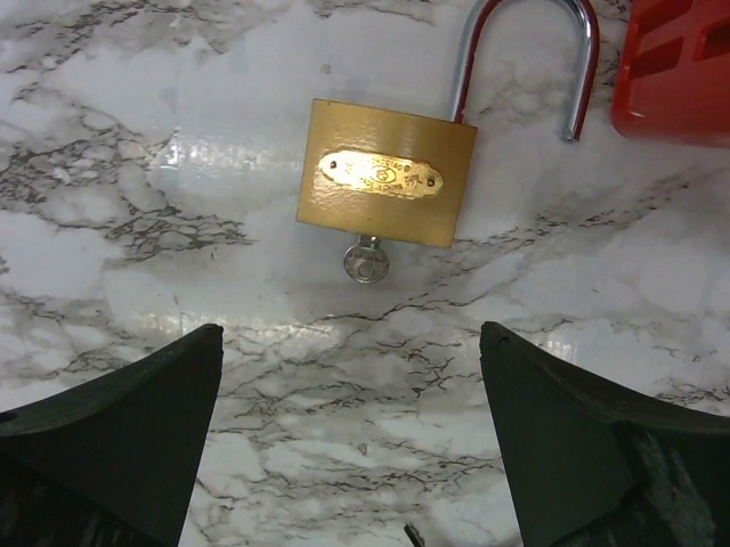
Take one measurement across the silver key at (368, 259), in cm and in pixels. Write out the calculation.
Actual span ≈ 2.0 cm
Edges: (343, 259), (388, 259)
Span in pixels = 388 - 343 = 45 px
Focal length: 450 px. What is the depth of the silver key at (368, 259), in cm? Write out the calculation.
Depth = focal length · actual span / span in pixels = 450 · 2.0 / 45 = 20.0 cm
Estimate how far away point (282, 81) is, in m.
0.19
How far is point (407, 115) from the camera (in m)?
0.17
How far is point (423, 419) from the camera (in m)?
0.22
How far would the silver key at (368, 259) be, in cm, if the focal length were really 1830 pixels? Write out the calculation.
Depth = focal length · actual span / span in pixels = 1830 · 2.0 / 45 = 81.3 cm
